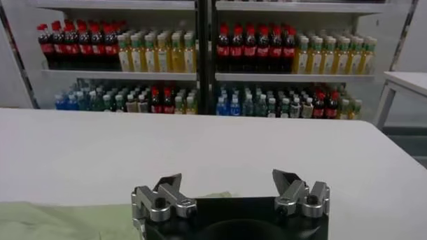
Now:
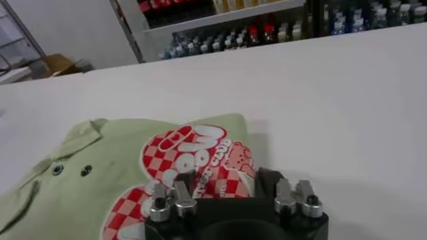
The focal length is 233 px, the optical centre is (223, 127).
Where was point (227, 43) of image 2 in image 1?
[129, 97]
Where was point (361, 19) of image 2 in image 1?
[237, 99]
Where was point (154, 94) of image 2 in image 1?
[29, 140]
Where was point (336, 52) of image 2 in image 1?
[185, 125]
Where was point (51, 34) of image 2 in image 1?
out of view
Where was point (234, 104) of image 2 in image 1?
[98, 156]
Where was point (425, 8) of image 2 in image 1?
[274, 99]
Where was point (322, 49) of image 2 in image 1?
[178, 122]
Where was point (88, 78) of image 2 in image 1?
out of view
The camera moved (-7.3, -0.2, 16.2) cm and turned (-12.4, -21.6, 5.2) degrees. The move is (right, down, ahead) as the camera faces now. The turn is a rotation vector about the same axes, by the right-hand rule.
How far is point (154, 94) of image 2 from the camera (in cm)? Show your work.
Match in image 1: (29, 140)
Lens distortion: small
Corrected for the turn = (29, 140) rotated by (12.4, 21.6, -5.2) degrees = (146, 102)
Parallax in x = 146 − 154 = -8 px, too small to triangulate
Depth ≈ 42.6 cm
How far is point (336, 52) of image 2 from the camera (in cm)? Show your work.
Match in image 1: (185, 125)
Lens distortion: small
Corrected for the turn = (185, 125) rotated by (12.4, 21.6, -5.2) degrees = (272, 72)
Parallax in x = 272 − 336 = -64 px
Pixels from centre = 272 − 223 = 49 px
Depth = (focal length × move right − pixels from centre × move ahead) / parallax = (233 × (-7.3) − 49 × 16.2) / (-64) = (-1700.9 − 793.8) / (-64) = -2494.7 / (-64) = 39.0 cm
